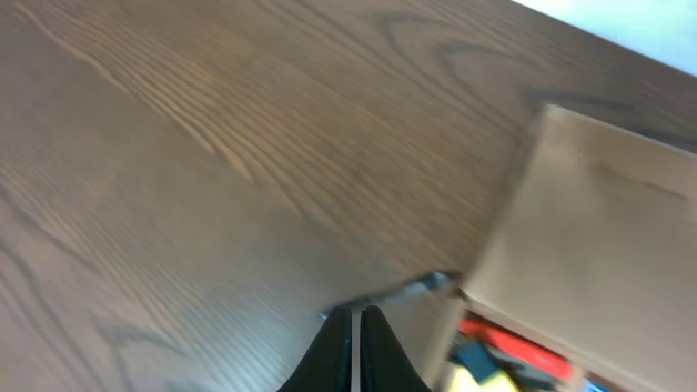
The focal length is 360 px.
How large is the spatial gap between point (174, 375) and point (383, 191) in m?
0.281

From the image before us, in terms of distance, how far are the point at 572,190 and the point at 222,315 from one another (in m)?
0.336

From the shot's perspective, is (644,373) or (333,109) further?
(333,109)

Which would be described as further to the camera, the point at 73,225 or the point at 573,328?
the point at 73,225

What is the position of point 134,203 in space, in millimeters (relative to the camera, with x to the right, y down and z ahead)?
(-249, 9, 422)

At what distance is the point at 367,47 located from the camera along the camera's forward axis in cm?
43.4

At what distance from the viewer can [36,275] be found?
0.416 meters

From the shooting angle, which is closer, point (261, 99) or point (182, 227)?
point (182, 227)

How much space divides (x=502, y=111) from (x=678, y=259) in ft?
0.687

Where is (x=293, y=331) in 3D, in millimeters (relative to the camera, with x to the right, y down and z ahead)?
(-54, 133, 353)

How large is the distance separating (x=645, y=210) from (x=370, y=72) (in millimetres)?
298

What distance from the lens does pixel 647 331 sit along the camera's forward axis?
22.5 cm

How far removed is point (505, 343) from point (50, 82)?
640 mm

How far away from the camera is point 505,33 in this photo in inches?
16.22

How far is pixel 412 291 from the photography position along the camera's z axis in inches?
13.68

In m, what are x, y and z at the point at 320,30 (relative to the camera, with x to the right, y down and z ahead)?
(-0.035, -0.207, 0.452)

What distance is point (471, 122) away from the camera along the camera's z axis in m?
0.388

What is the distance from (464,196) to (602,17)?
0.242 metres

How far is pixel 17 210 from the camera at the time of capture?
44.6cm

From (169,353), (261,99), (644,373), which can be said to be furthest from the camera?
(261,99)

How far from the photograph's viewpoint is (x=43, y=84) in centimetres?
49.7

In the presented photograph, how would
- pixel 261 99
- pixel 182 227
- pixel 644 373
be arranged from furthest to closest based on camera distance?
1. pixel 261 99
2. pixel 182 227
3. pixel 644 373

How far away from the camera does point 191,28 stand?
1.589ft
